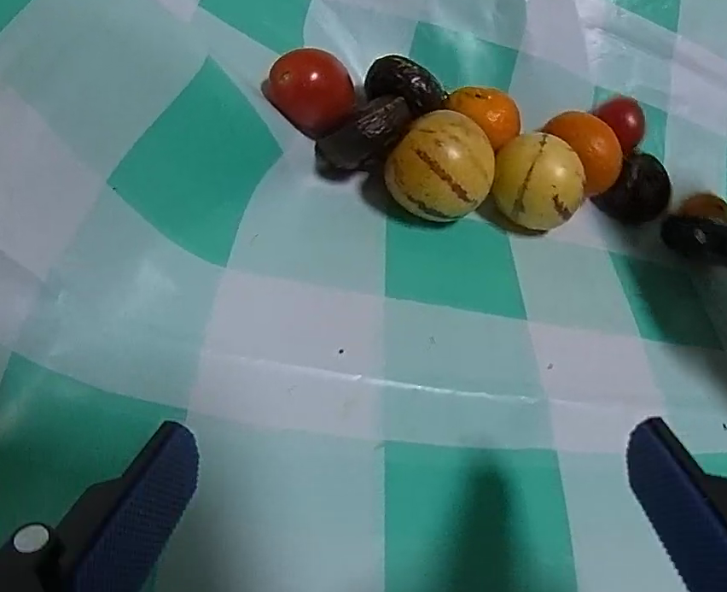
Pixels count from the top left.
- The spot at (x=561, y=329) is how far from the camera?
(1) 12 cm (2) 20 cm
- 2
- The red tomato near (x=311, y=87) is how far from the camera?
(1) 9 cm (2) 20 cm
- 2
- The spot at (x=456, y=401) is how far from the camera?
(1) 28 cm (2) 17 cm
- 2
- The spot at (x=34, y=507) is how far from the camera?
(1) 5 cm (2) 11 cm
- 2
